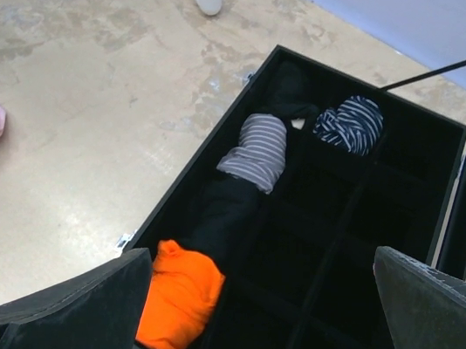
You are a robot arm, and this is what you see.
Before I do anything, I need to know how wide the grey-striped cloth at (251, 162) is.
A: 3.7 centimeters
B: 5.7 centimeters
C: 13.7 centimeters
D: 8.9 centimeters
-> B: 5.7 centimeters
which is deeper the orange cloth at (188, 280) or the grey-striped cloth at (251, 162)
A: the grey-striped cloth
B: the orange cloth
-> A: the grey-striped cloth
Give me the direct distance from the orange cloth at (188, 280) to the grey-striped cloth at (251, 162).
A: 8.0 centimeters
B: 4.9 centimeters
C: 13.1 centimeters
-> C: 13.1 centimeters
